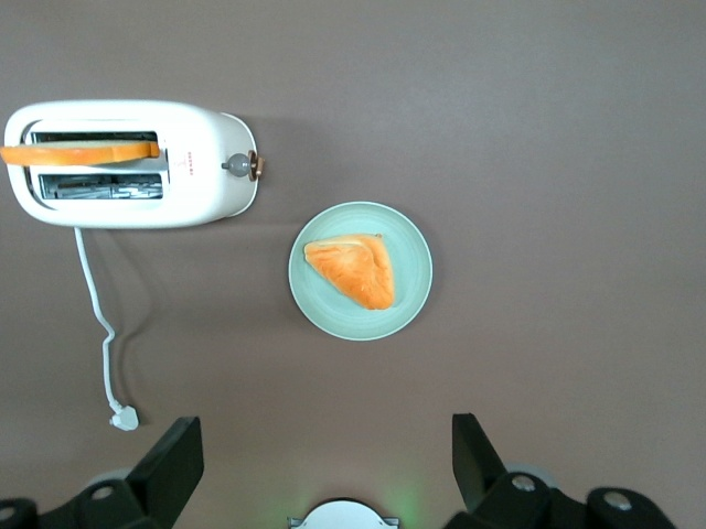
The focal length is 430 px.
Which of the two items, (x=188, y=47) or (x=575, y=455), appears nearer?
(x=188, y=47)

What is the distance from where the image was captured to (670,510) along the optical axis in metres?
0.692

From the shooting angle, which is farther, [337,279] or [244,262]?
[244,262]

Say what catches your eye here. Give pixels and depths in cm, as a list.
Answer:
- tiny grey button (234, 165): 44.3 cm

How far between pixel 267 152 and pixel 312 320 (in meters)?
0.242

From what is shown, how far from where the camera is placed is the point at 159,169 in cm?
43.0

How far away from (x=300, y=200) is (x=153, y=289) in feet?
0.843

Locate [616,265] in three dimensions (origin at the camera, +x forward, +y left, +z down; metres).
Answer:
(0.602, -0.368, -0.001)

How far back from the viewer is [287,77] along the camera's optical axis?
0.554 meters

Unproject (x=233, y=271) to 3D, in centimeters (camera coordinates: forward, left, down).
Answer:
(61.6, 18.0, 0.9)

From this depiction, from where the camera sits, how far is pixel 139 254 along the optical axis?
24.12 inches

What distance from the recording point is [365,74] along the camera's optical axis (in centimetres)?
55.1

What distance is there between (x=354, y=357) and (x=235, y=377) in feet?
0.615

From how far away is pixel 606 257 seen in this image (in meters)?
0.599

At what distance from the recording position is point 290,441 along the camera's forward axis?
0.678 metres

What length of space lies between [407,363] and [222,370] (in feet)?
0.932

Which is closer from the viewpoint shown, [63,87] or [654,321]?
[63,87]

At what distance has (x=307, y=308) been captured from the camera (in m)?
0.610
